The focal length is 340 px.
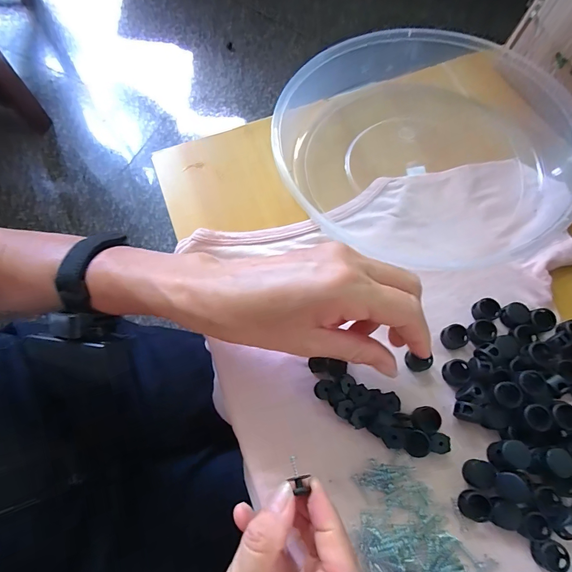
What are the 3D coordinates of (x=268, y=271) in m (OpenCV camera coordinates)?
(-0.010, -0.007, 0.187)

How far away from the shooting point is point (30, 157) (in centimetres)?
96.2

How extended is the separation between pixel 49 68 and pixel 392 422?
137.7 cm

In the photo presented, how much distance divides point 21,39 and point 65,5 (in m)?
0.238

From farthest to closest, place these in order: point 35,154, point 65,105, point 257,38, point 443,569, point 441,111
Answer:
point 257,38
point 65,105
point 35,154
point 441,111
point 443,569

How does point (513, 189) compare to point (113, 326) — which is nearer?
point (113, 326)

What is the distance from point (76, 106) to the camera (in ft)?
3.431

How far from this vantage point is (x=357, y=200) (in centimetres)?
30.1

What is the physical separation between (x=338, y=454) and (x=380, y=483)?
0.099 ft

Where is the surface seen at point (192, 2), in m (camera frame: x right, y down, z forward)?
(-0.318, -0.945, 1.222)

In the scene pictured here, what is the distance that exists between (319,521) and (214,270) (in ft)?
0.490

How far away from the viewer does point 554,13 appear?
0.968ft

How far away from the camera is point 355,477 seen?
0.220 meters

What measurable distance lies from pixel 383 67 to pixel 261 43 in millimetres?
1005

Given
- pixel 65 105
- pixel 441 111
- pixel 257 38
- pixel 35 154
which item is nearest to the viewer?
pixel 441 111

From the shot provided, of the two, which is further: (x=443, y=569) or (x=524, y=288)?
(x=524, y=288)

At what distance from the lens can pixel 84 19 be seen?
1.192 meters

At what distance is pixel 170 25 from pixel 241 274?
1.295 metres

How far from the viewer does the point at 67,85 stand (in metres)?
1.060

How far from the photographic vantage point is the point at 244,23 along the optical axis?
1.151 m

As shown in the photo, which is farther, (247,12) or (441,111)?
(247,12)

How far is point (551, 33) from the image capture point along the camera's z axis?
11.85 inches

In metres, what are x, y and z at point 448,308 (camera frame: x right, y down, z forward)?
(0.123, 0.018, 0.268)
